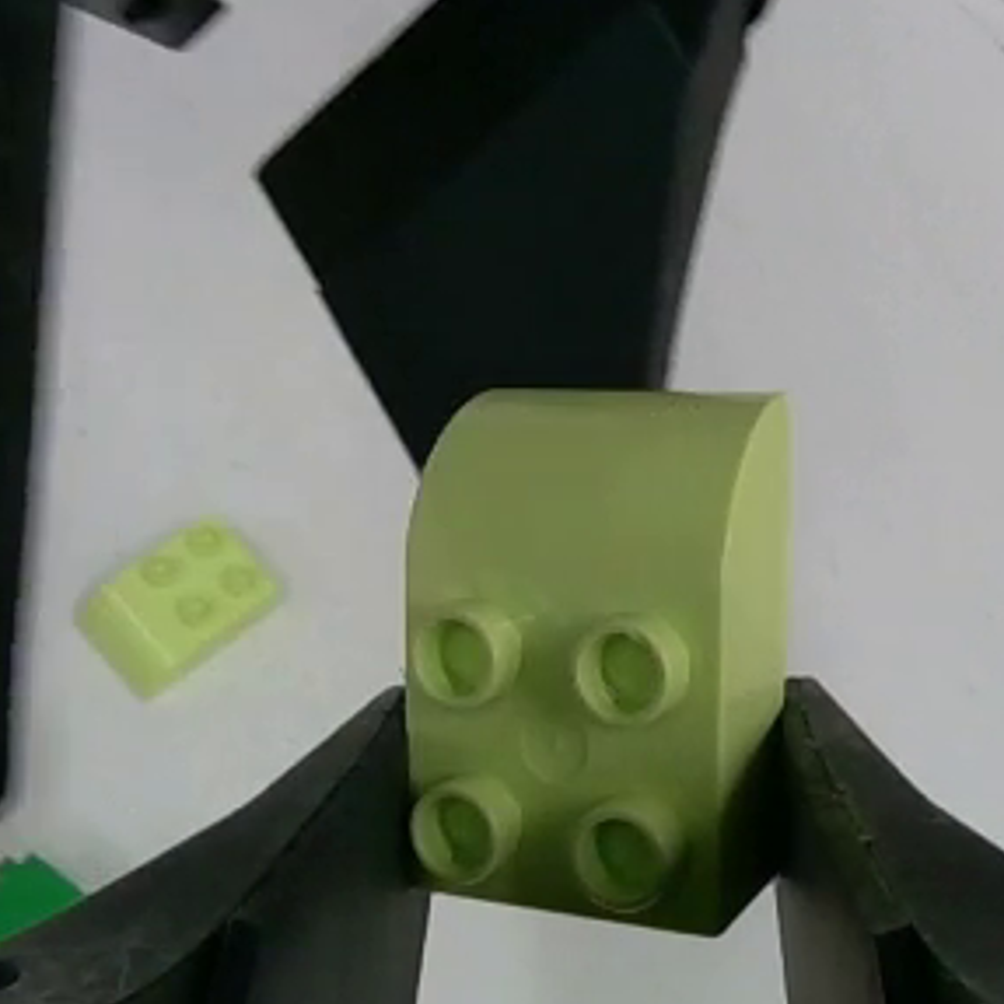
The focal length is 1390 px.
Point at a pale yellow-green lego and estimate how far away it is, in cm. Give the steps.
Pixel: (201, 589)
Edges: (107, 658), (251, 547)
Span in the image = √((251 - 107)² + (658 - 547)²) = 182 px
Physical span ≈ 5.2 cm
Distance from the camera = focal length · physical span / span in the image = 1390 · 5.2 / 182 = 39.7 cm
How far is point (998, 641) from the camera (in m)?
0.524
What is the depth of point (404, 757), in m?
0.127
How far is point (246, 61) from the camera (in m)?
0.520
